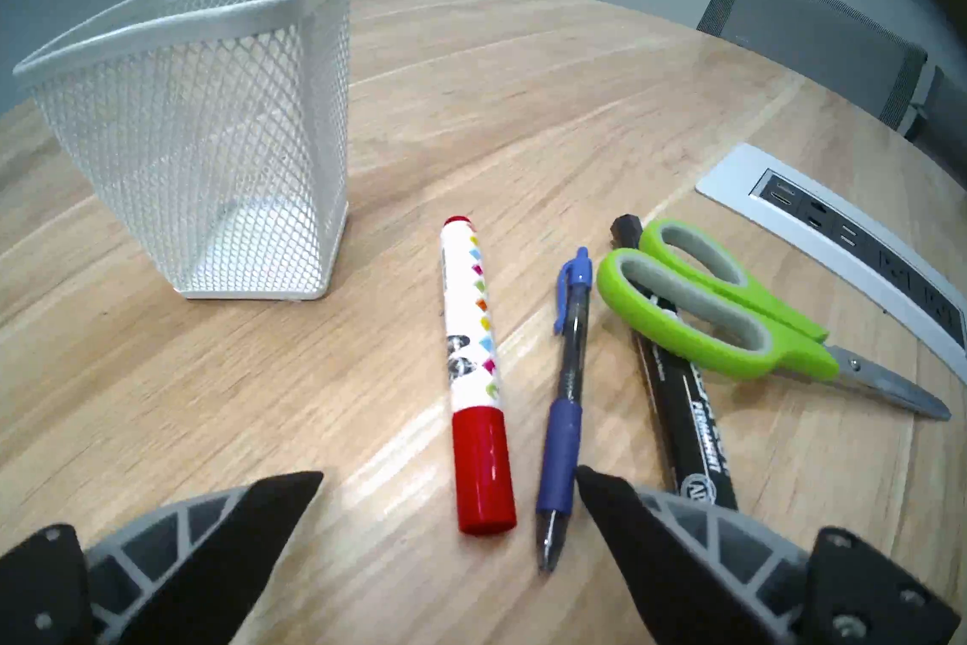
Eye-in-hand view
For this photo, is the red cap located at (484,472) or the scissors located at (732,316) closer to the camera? The red cap is closer to the camera.
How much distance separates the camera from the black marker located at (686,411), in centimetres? The black marker located at (686,411) sits about 13.1 centimetres away.
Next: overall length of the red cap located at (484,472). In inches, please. Estimated 1.5 inches.
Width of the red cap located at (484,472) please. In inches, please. Something like 0.6 inches.
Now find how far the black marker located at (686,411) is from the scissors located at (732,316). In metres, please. Around 0.046 metres.
